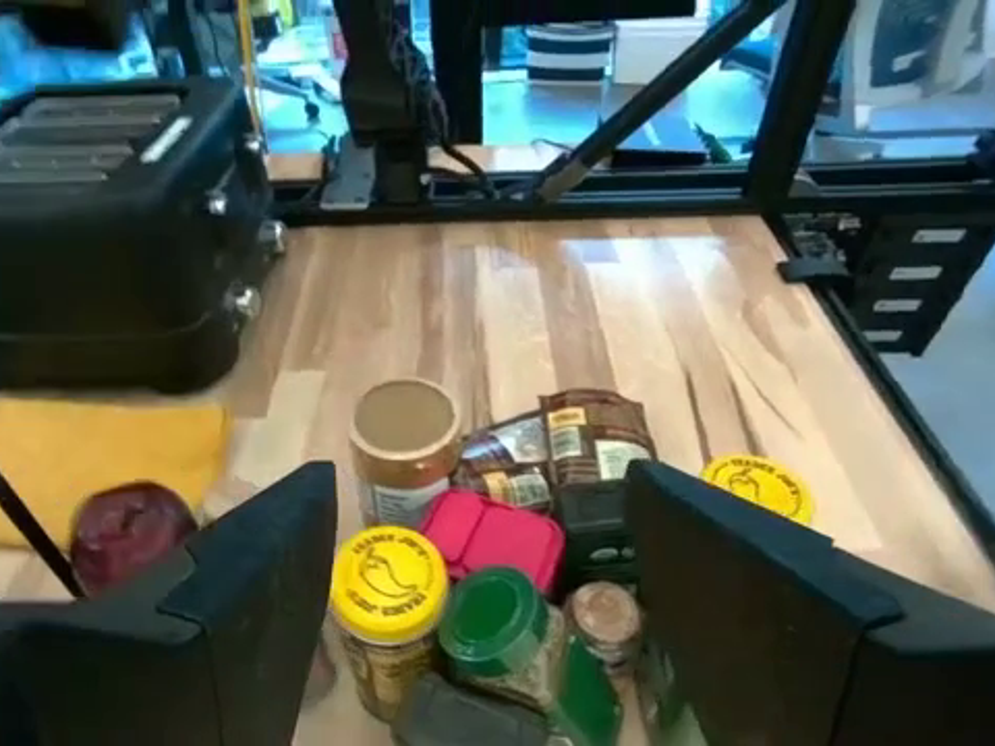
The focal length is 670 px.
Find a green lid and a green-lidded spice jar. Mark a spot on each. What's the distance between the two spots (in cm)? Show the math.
Green lid: pixel (494, 622), depth ≈ 26.3 cm
Green-lidded spice jar: pixel (517, 655), depth ≈ 25.4 cm
Difference across the image ≈ 1.2 cm
Depth difference = 26.3 − 25.4 = 0.9 cm
Total distance = √(difference across the image² + depth difference²) = √(1.2² + 0.9²) = 1.5 cm
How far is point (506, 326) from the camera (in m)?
0.56
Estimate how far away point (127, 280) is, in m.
0.46
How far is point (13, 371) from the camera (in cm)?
52.3
